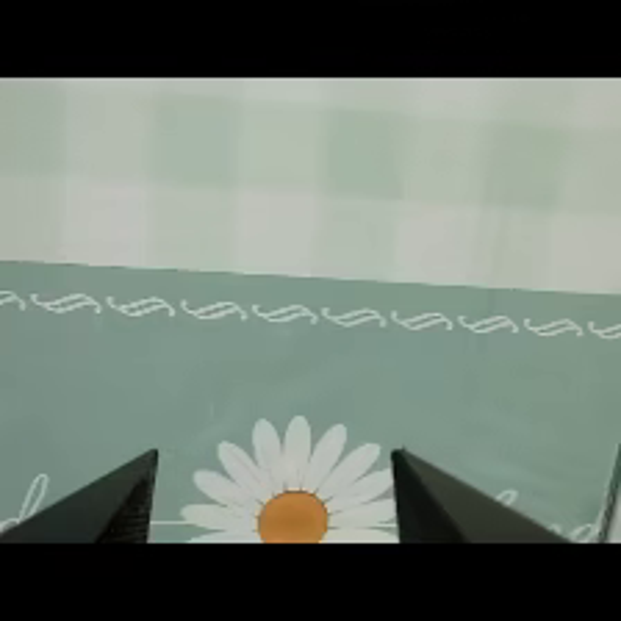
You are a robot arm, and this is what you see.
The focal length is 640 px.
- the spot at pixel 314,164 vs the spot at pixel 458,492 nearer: spot at pixel 458,492
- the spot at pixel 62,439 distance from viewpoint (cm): 33
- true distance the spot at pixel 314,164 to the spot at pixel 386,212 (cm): 4
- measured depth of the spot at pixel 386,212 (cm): 32
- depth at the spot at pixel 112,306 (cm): 32
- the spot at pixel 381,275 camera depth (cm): 33
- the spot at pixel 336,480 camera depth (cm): 35
